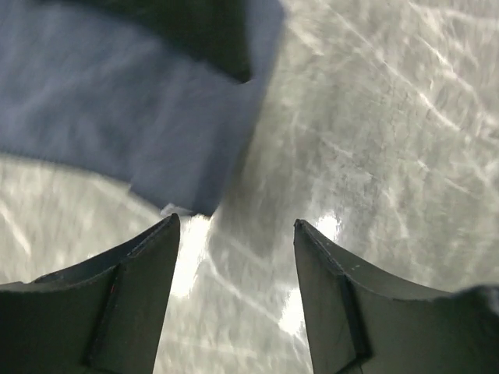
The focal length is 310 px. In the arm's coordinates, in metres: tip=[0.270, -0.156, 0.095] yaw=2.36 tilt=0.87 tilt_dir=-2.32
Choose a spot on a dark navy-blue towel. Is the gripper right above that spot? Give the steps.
Dark navy-blue towel: at (99, 97)
Where the gripper would land: (245, 211)
Error right in the picture ≈ -0.113 m
Error up in the picture ≈ 0.087 m
Picture right, in the arm's axes = (cos(yaw), sin(yaw)) = (cos(2.36), sin(2.36)) = (-0.710, 0.704)
Picture up, in the arm's axes = (-sin(yaw), cos(yaw)) = (-0.704, -0.710)
Move = error right × picture right + error up × picture up = -0.113 × (-0.710, 0.704) + 0.087 × (-0.704, -0.710) = (0.019, -0.141) m
Target = tip + move = (0.270, -0.156) + (0.019, -0.141) = (0.289, -0.297) m
Distance to move = √(0.019² + (-0.141)²) = 0.142 m
Lined up (within 0.02 m)? 0.142 ≥ 0.02, so no
